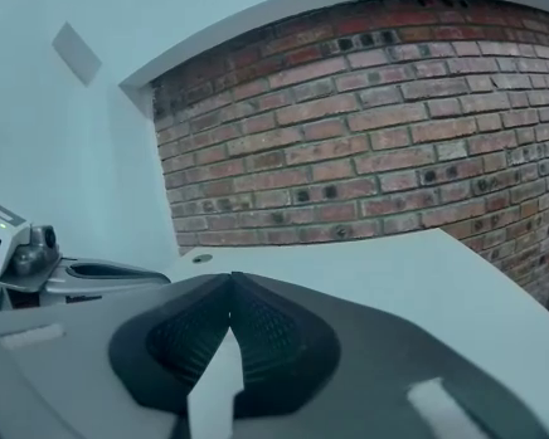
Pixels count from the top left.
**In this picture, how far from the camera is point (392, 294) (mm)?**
Roughly 328 millimetres from the viewpoint.

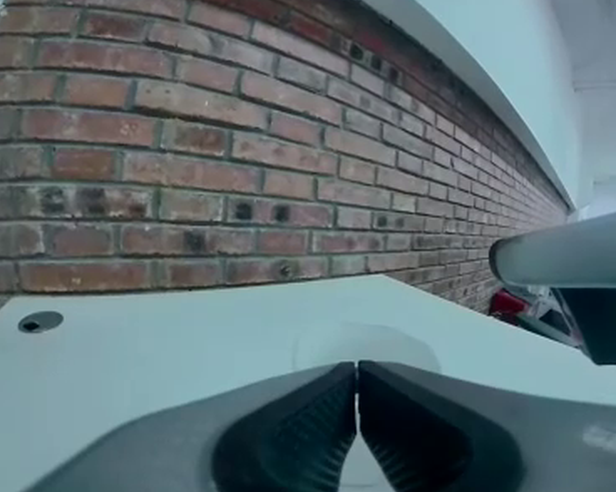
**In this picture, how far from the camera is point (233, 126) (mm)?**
Roughly 434 millimetres from the viewpoint.

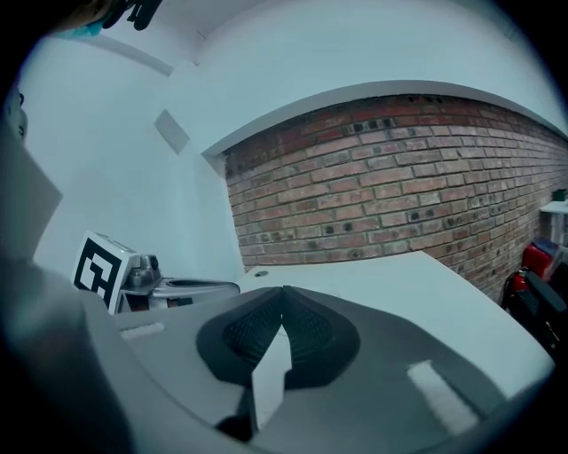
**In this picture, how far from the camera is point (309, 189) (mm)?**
Roughly 572 millimetres from the viewpoint.

